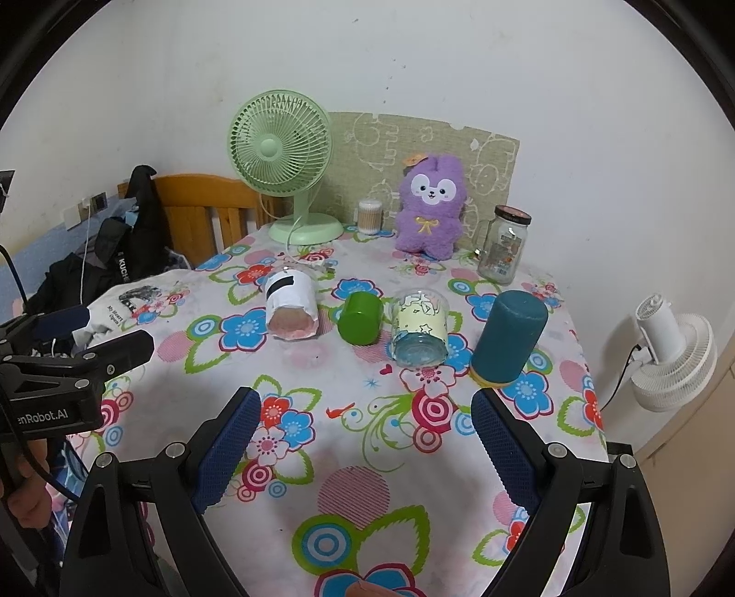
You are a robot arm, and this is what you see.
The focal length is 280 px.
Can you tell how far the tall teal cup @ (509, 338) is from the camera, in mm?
259 mm.
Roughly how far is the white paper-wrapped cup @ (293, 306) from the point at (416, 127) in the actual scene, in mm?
485 mm.
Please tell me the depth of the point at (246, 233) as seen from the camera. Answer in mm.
806 mm.
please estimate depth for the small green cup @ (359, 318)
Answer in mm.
322 mm.
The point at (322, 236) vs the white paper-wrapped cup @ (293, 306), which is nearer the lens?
The white paper-wrapped cup @ (293, 306).
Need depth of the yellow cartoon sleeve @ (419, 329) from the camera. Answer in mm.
288 mm.
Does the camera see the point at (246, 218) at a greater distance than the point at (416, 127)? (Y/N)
Y.
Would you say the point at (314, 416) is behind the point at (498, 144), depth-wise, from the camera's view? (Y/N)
N.
